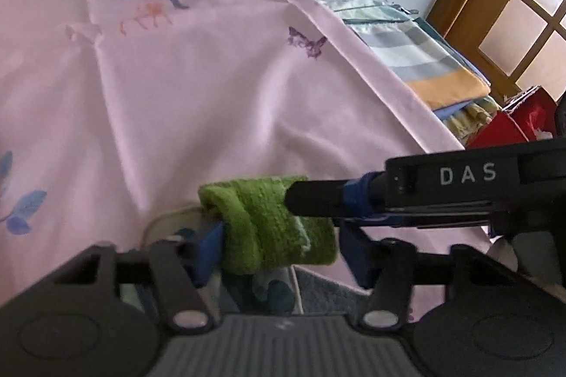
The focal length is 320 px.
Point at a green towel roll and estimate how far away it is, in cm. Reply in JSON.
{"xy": [266, 227], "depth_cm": 16.9}
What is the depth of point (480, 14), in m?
1.140
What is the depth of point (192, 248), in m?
0.104
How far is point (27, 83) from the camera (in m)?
0.228
